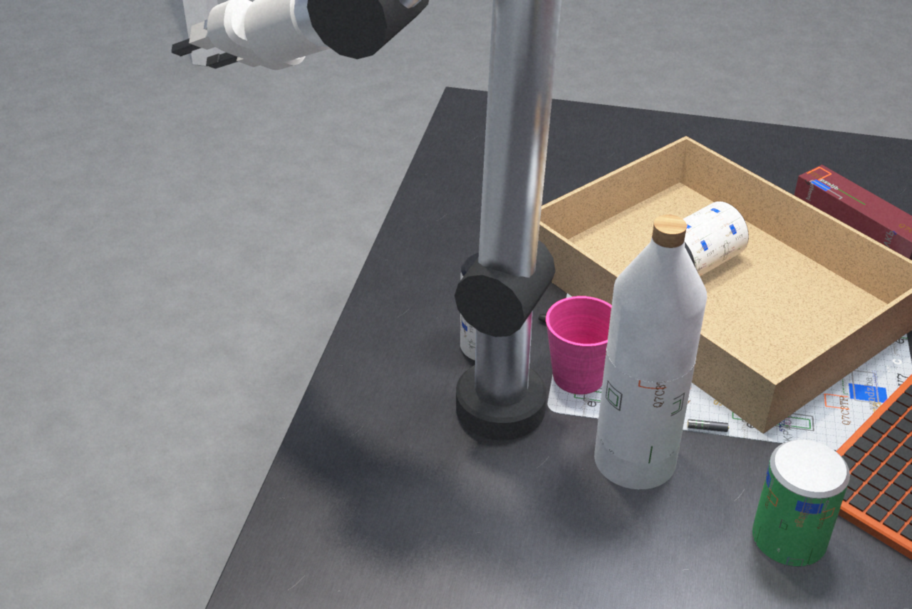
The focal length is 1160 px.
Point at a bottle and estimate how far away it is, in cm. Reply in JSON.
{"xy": [650, 360], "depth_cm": 110.6}
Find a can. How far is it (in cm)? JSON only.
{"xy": [800, 502], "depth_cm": 108.4}
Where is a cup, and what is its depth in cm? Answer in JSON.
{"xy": [581, 327], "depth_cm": 134.8}
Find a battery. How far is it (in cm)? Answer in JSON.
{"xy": [707, 425], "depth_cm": 128.0}
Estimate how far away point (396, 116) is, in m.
3.380
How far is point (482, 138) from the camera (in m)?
1.755
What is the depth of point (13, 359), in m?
2.571
